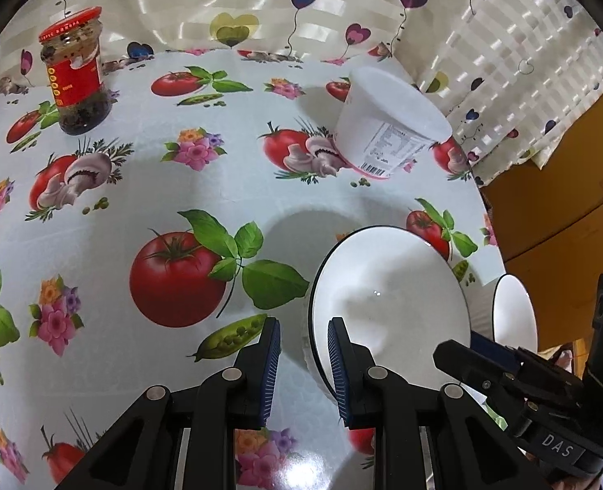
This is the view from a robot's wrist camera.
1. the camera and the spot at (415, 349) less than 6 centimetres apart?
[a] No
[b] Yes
a
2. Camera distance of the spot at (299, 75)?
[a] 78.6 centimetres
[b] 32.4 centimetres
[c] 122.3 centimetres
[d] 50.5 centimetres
b
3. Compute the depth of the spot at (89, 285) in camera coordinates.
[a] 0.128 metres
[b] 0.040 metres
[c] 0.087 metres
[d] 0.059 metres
a
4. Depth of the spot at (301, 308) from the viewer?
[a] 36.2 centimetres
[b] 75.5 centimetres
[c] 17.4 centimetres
c
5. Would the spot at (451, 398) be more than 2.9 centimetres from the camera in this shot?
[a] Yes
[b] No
a
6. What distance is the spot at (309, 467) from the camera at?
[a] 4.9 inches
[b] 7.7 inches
a
